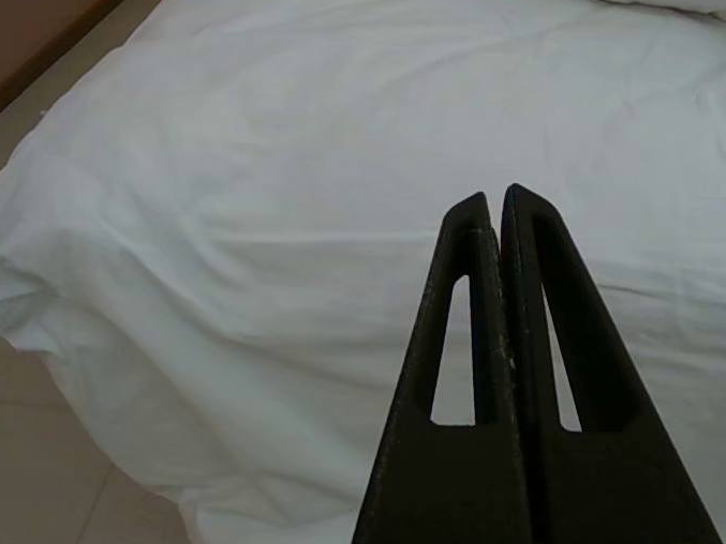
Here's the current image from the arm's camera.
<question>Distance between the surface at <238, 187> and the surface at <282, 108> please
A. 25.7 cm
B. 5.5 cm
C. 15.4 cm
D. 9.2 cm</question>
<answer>B.</answer>
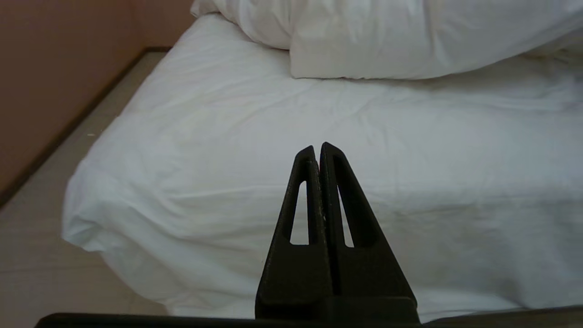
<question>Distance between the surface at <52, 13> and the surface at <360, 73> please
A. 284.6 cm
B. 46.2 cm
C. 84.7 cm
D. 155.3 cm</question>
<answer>D.</answer>
